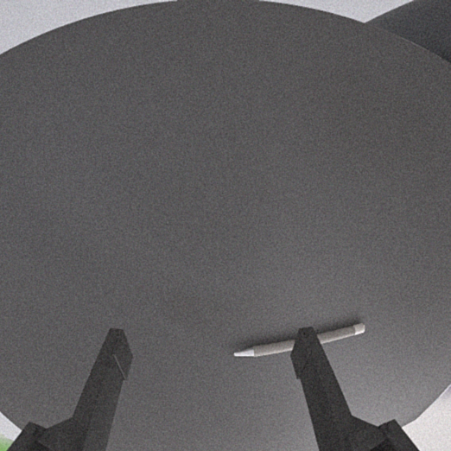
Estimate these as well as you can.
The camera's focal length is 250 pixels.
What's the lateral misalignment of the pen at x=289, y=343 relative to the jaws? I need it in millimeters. 55 millimeters right, more or less.
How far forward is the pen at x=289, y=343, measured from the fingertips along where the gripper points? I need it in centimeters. 3 centimeters.
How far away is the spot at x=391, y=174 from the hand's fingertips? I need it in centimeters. Looks like 14 centimeters.
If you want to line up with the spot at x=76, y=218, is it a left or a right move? left
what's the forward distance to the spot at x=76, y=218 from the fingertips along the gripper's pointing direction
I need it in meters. 0.03 meters forward.
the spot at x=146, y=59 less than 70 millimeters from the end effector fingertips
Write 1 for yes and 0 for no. 0
